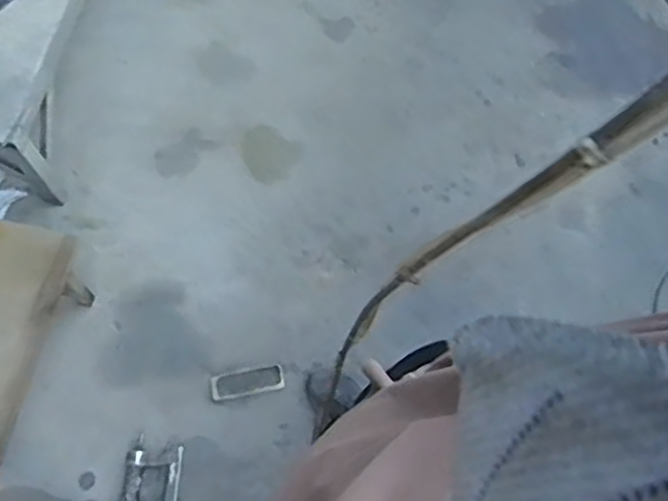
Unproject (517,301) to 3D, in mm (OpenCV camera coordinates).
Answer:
(480, 133, 1802)

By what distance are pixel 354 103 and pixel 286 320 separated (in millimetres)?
672

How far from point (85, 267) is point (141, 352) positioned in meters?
0.257

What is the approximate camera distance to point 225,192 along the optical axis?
5.928 ft

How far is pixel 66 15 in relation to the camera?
59.58 inches

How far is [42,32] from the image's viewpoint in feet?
4.849

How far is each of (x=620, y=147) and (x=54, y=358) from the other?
1.406 m

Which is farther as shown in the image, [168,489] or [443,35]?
[443,35]

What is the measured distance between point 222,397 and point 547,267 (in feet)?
2.955

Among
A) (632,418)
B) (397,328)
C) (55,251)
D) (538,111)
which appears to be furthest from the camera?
(538,111)

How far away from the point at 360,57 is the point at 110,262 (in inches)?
36.46

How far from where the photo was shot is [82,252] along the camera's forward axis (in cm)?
165.5

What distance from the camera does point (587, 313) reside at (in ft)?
5.781

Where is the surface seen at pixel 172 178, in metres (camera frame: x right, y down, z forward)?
(-0.433, -0.192, 1.792)

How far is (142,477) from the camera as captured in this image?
1.473m

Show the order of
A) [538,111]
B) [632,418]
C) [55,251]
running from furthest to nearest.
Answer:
1. [538,111]
2. [55,251]
3. [632,418]

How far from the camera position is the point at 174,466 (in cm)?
150.8

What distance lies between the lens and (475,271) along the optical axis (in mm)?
1794

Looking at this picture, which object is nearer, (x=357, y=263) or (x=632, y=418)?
(x=632, y=418)

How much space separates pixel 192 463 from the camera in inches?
59.92

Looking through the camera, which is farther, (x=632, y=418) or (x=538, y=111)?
(x=538, y=111)

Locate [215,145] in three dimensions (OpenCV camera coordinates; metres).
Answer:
(-0.324, -0.289, 1.839)

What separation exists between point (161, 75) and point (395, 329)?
0.963 meters
